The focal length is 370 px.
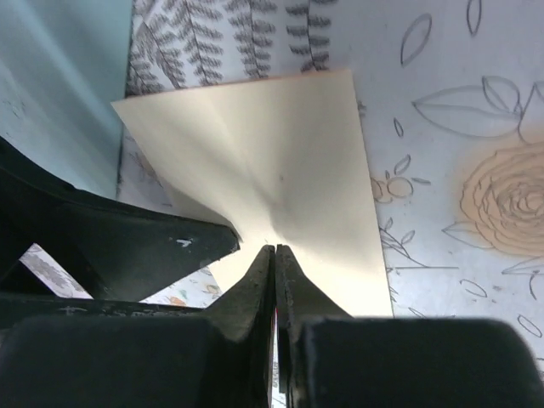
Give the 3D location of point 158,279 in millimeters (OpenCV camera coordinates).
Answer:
(-56, 37, 181)

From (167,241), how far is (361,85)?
0.11m

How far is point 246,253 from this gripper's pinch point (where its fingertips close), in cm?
3.9

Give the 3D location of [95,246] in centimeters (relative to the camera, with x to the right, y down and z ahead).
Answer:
(-8.1, 1.9, 16.9)

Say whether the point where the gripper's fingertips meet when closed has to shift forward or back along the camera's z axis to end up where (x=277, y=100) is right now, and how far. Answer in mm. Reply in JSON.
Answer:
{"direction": "back", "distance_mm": 30}

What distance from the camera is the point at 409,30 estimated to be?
0.09 m

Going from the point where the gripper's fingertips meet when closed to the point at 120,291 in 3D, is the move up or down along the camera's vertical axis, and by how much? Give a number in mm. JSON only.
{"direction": "down", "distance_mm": 23}

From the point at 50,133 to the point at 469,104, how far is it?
19.8 centimetres

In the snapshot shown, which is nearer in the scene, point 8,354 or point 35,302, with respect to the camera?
point 8,354

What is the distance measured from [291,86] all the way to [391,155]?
3.7 cm

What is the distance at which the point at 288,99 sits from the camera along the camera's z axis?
117mm

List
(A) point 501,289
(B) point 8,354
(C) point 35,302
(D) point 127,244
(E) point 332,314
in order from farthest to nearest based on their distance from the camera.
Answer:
(D) point 127,244
(A) point 501,289
(C) point 35,302
(E) point 332,314
(B) point 8,354

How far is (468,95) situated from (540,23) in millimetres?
20

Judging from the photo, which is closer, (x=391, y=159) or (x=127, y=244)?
(x=391, y=159)

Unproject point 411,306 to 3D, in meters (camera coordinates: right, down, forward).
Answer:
(0.059, 0.043, 0.154)

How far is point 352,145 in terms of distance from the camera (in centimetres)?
11.7

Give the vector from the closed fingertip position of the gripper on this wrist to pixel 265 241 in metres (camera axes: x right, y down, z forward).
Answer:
(-0.005, -0.002, 0.023)

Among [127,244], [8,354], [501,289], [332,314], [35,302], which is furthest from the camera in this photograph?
[127,244]

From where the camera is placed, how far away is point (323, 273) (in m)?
0.17

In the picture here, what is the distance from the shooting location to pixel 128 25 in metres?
0.13

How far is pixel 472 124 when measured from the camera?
9.6cm

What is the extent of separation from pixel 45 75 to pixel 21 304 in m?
0.11

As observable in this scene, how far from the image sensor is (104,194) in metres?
0.21

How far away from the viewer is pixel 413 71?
0.09 m

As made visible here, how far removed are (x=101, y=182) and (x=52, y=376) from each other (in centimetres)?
19.3

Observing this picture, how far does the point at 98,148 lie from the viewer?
0.18m

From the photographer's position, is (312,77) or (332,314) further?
(312,77)
